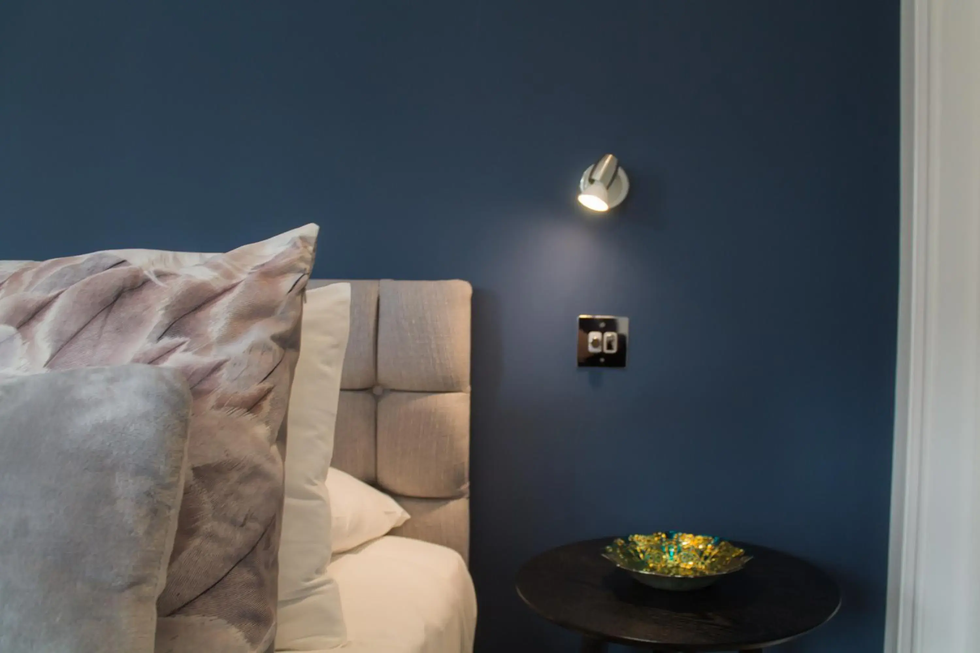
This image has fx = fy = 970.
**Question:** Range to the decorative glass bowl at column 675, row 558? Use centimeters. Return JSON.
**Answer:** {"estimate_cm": 163.5}

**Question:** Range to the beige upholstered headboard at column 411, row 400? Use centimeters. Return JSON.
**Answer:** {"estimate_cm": 180.1}

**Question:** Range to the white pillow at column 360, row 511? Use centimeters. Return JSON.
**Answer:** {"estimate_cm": 162.9}

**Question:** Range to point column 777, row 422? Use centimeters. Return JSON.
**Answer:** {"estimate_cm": 185.2}

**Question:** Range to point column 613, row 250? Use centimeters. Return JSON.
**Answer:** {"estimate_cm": 188.2}

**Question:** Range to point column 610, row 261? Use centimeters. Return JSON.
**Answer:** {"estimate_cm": 188.1}

